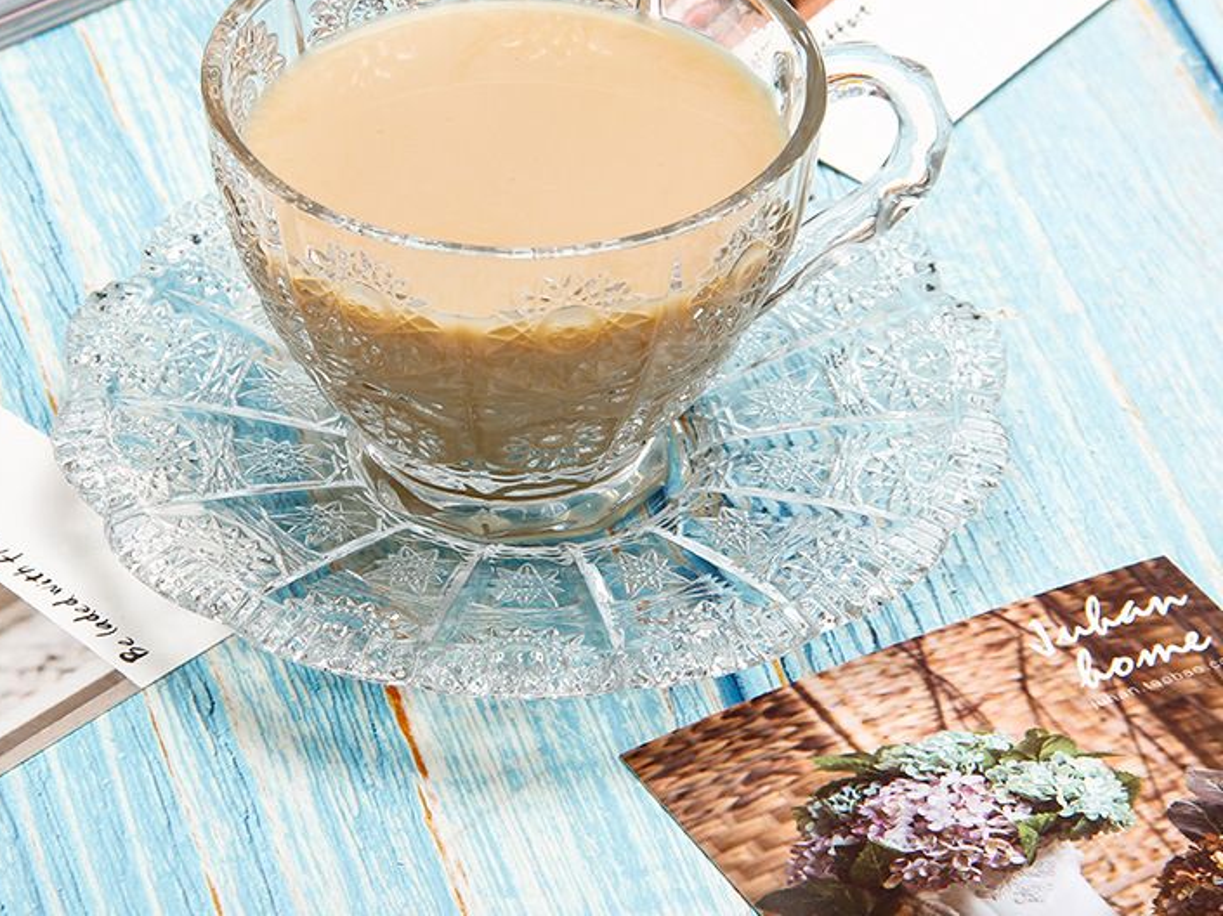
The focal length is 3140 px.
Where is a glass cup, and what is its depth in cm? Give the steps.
Location: (540, 321)
Opposite edges: (295, 358), (878, 51)
Apparent size = sqrt((878 - 295)**2 + (358 - 51)**2) = 659 px
Real size ~ 9.4 cm
Distance from the camera = focal length * real size / apparent size = 3140 * 9.4 / 659 = 44.8 cm
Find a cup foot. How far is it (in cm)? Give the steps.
Location: (524, 512)
Opposite edges: (382, 498), (667, 484)
Apparent size = sqrt((667 - 382)**2 + (498 - 484)**2) = 285 px
Real size ~ 4.2 cm
Distance from the camera = focal length * real size / apparent size = 3140 * 4.2 / 285 = 46.3 cm
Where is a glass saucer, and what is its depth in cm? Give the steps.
Location: (533, 618)
Opposite edges: (75, 486), (998, 479)
Apparent size = sqrt((998 - 75)**2 + (486 - 479)**2) = 923 px
Real size ~ 13.5 cm
Distance from the camera = focal length * real size / apparent size = 3140 * 13.5 / 923 = 45.9 cm
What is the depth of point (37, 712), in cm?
44.1
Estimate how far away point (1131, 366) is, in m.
0.503
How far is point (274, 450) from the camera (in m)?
0.471
